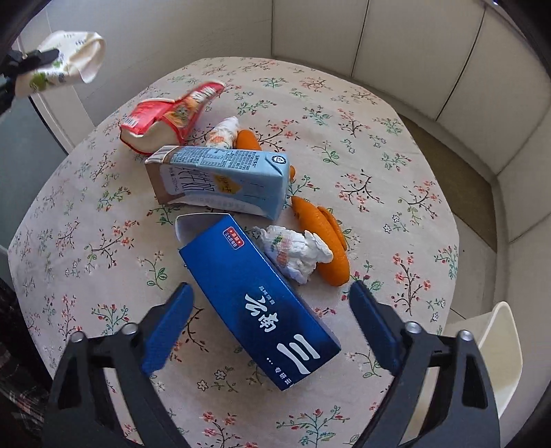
[INFO] the blue carton box seen at x=258, y=296 physical width: 0.040 meters.
[INFO] camera depth of the red noodle cup seen at x=168, y=117: 0.176 meters.
